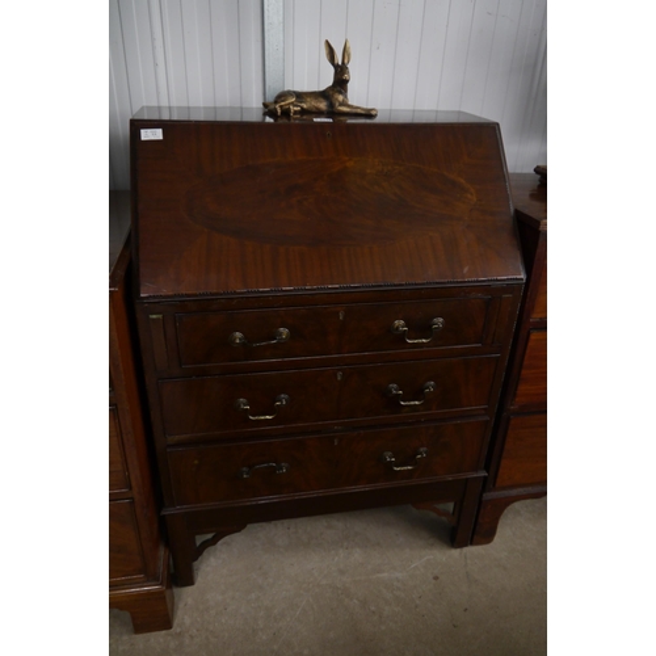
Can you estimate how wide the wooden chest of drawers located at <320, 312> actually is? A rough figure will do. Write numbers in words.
seventy-seven centimetres

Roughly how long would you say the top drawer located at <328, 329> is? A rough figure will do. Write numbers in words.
sixty-two centimetres

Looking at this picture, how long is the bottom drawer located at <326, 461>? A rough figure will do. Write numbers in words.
sixty-nine centimetres

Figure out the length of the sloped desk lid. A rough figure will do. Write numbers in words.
seventy-five centimetres

